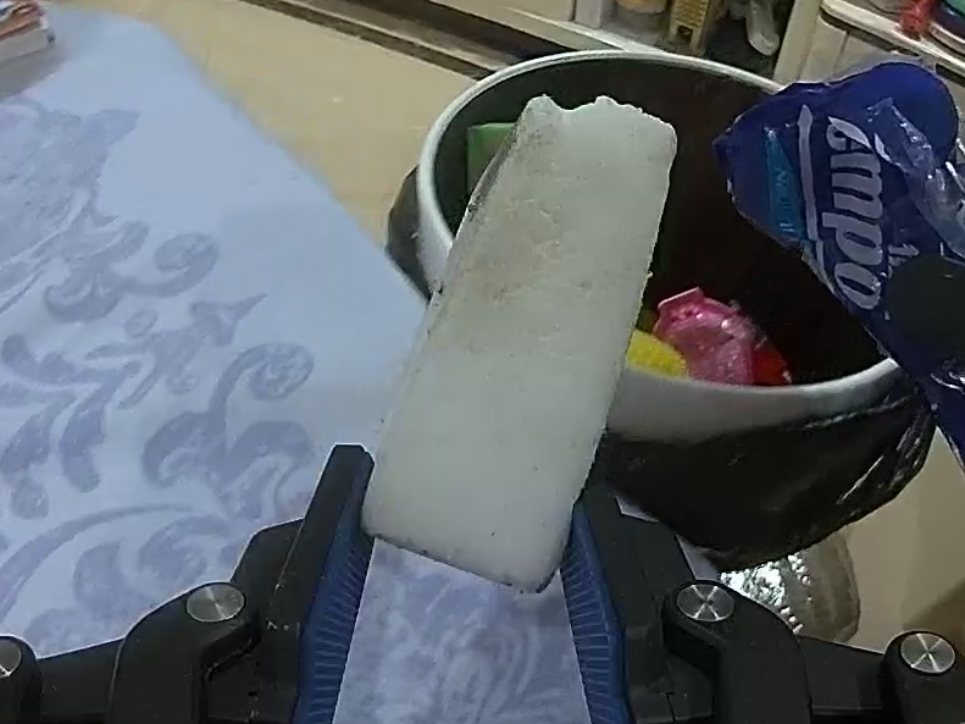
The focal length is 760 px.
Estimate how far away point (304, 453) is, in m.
0.205
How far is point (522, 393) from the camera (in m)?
0.100
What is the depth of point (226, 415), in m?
0.211
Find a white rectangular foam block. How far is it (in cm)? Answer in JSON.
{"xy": [534, 344], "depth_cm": 10.3}
